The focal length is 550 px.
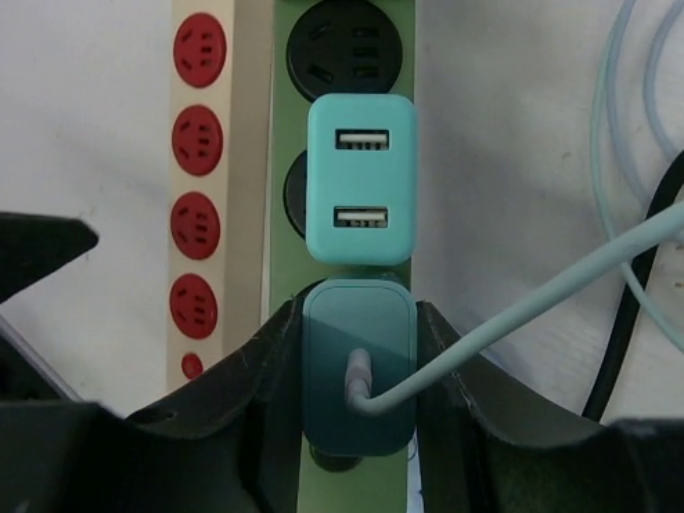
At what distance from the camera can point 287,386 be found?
0.362 ft

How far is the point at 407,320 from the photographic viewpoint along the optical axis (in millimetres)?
128

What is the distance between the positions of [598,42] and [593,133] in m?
0.034

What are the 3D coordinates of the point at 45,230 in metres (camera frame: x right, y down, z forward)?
(-0.113, -0.010, 0.211)

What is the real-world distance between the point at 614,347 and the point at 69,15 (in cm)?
39.6

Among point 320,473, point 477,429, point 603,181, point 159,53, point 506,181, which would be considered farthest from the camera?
point 159,53

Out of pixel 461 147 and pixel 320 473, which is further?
pixel 461 147

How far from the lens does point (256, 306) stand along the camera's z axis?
1.013 feet

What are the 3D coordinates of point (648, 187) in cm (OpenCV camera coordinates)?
(11.3, -2.6, 19.5)

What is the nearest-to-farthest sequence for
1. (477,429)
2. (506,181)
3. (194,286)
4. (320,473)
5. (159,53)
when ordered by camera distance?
(477,429), (320,473), (506,181), (194,286), (159,53)

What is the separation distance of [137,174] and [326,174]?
272 millimetres

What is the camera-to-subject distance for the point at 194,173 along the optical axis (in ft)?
0.934

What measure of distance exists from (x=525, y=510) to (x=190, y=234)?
0.261 m

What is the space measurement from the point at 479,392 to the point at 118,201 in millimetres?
344

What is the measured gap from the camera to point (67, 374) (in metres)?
0.446

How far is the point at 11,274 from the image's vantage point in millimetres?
216

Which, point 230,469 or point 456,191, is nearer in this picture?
point 230,469

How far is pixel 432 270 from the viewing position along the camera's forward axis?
25.0 centimetres

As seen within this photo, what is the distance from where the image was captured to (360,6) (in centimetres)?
16.6

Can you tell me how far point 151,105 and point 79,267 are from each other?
14.7 cm

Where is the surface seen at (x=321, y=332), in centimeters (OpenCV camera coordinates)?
(-0.5, 1.8, 12.9)

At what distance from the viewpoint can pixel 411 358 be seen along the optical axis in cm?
12.8

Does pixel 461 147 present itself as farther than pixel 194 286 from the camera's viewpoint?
No
